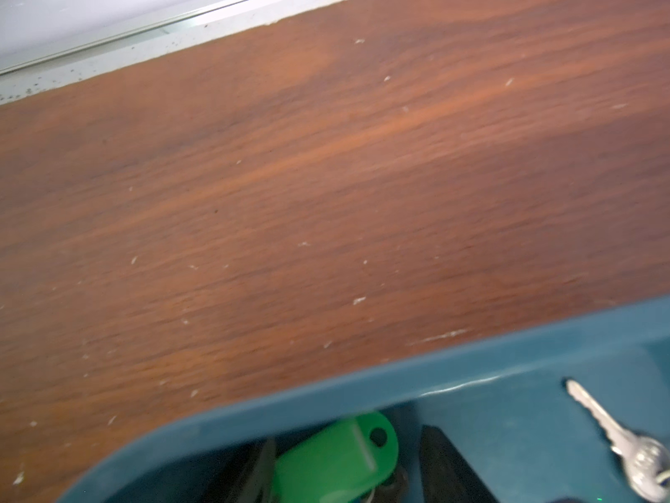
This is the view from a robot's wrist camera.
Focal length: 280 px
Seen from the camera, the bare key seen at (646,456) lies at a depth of 3.6 inches.
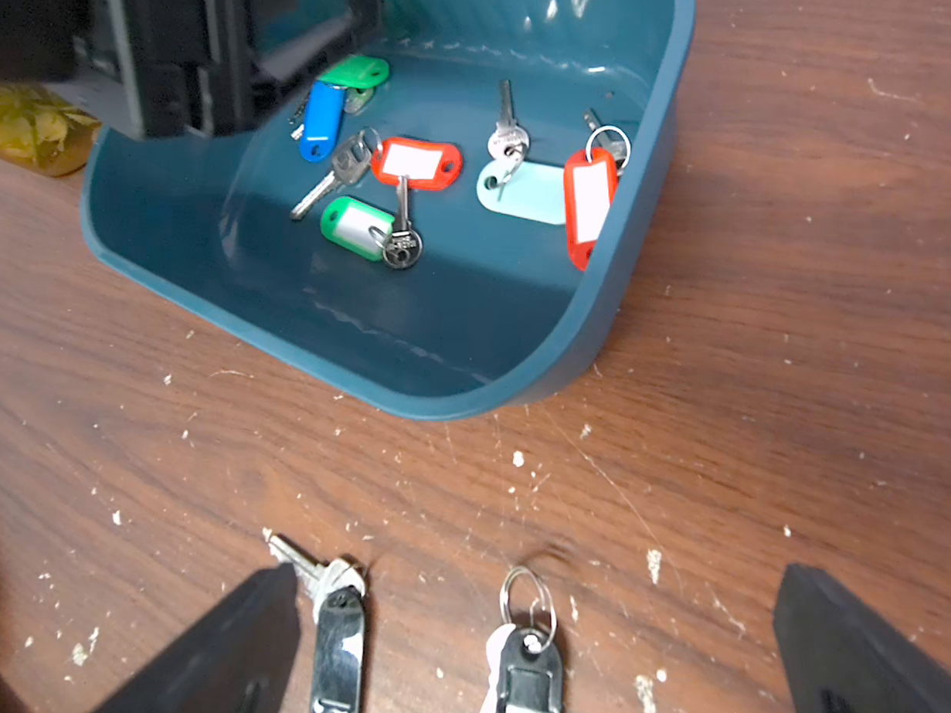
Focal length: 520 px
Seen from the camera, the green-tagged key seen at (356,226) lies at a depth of 9.9 inches.
